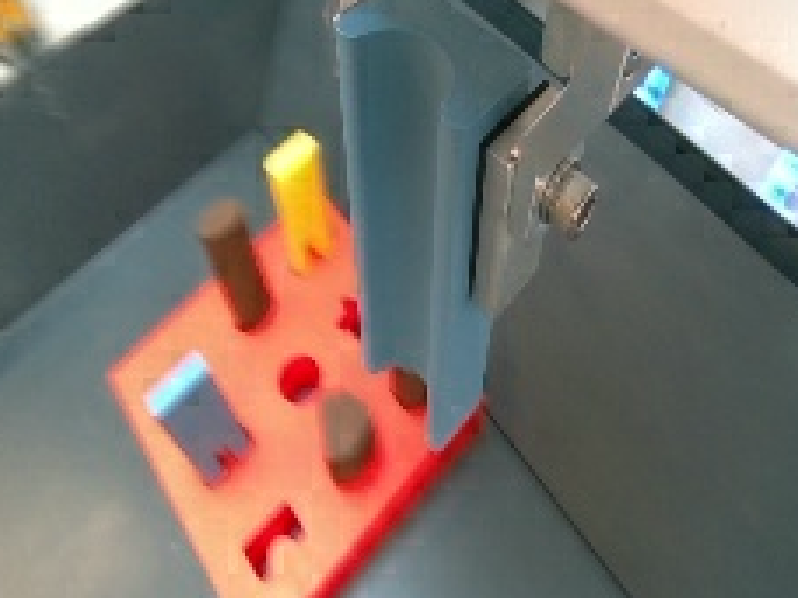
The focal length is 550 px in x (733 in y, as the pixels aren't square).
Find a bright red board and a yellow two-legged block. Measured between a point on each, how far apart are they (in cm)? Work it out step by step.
Bright red board: pixel (281, 477), depth ~ 42.8 cm
Yellow two-legged block: pixel (295, 169), depth ~ 42.8 cm
Difference in the image plane ~ 18.2 cm
Depth difference = 42.8 - 42.8 = 0.0 cm
Straight-line distance = sqrt(difference in the image plane**2 + depth difference**2) = sqrt(18.2**2 + 0.0**2) = 18.2 cm
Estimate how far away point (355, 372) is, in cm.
46.2
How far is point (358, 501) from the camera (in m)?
0.419
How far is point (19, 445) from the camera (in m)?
0.499
